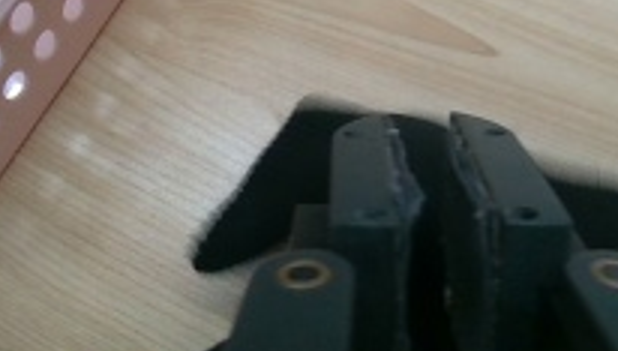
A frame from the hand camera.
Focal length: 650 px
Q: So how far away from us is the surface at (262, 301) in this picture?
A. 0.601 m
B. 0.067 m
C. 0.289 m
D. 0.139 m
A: B
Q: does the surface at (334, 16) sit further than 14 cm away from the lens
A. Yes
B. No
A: A
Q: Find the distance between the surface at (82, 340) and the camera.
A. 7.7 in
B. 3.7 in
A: A
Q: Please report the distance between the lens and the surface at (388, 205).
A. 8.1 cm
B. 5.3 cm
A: A
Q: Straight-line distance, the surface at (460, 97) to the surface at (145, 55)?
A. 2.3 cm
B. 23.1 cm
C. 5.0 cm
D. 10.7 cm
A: D
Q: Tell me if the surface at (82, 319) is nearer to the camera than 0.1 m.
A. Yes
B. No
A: B
